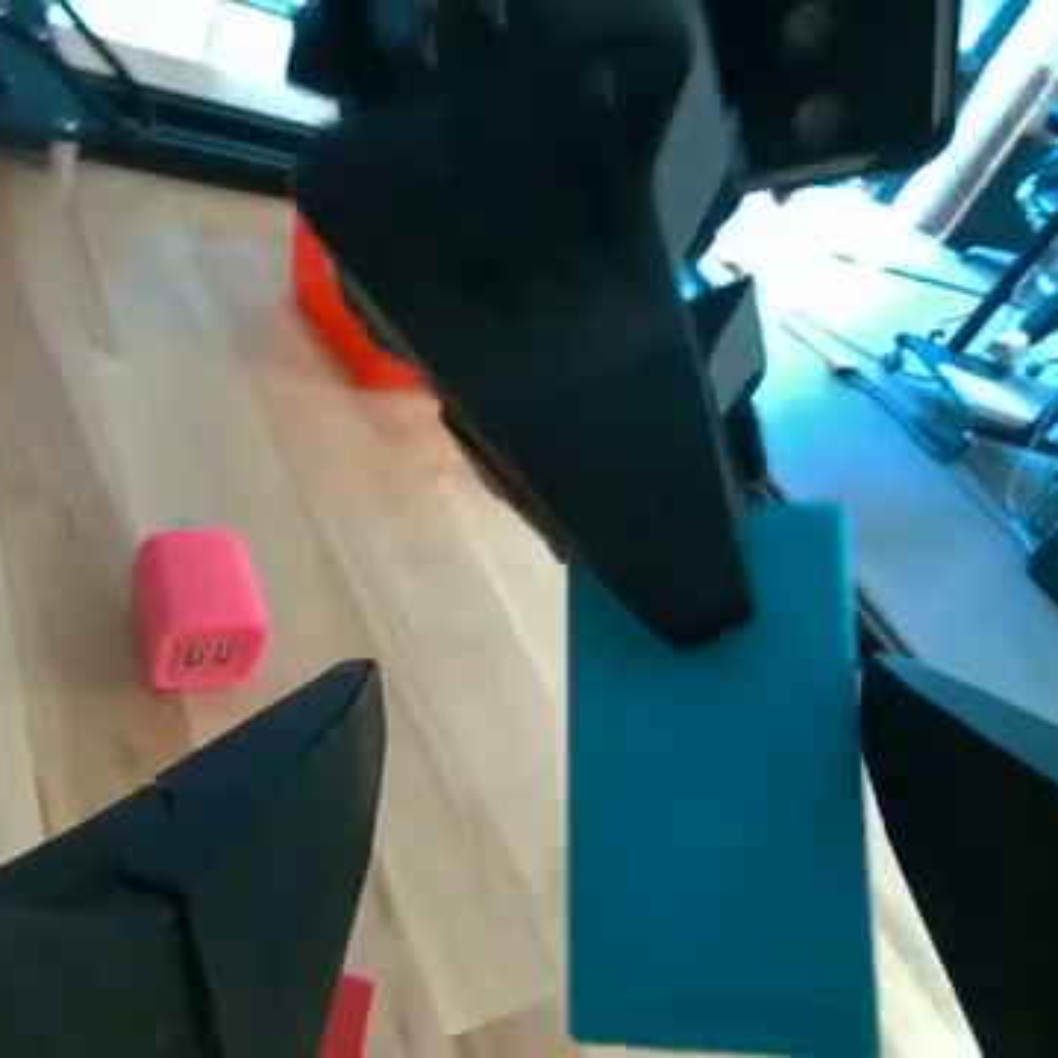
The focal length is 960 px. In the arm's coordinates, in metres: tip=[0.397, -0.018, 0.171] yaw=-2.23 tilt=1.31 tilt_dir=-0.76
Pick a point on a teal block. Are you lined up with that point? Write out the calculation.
Teal block: at (718, 812)
Going straight down, the gripper lands at: (625, 716)
Gap right in the picture ≈ 0.012 m
Gap up in the picture ≈ -0.009 m
Picture right, in the arm's axes = (cos(yaw), sin(yaw)) = (cos(-2.23), sin(-2.23)) = (-0.612, -0.790)
Picture up, in the arm's axes = (-sin(yaw), cos(yaw)) = (0.790, -0.612)
Move = gap right × picture right + gap up × picture up = 0.012 × (-0.612, -0.790) + (-0.009) × (0.790, -0.612) = (-0.014, -0.004) m
Target = tip + move = (0.397, -0.018) + (-0.014, -0.004) = (0.383, -0.022) m
Distance to move = √((-0.014)² + (-0.004)²) = 0.015 m
Lined up (within 0.02 m)? 0.015 < 0.02, so yes
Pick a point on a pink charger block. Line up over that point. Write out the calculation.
Pink charger block: at (201, 615)
Going straight down, the gripper lands at: (625, 716)
Gap right in the picture ≈ -0.066 m
Gap up in the picture ≈ 0.135 m
Picture right, in the arm's axes = (cos(yaw), sin(yaw)) = (cos(-2.23), sin(-2.23)) = (-0.612, -0.790)
Picture up, in the arm's axes = (-sin(yaw), cos(yaw)) = (0.790, -0.612)
Move = gap right × picture right + gap up × picture up = -0.066 × (-0.612, -0.790) + 0.135 × (0.790, -0.612) = (0.147, -0.030) m
Target = tip + move = (0.397, -0.018) + (0.147, -0.030) = (0.544, -0.048) m
Distance to move = √(0.147² + (-0.030)²) = 0.150 m
Lined up before the move (within 0.02 m)? 0.150 ≥ 0.02, so no
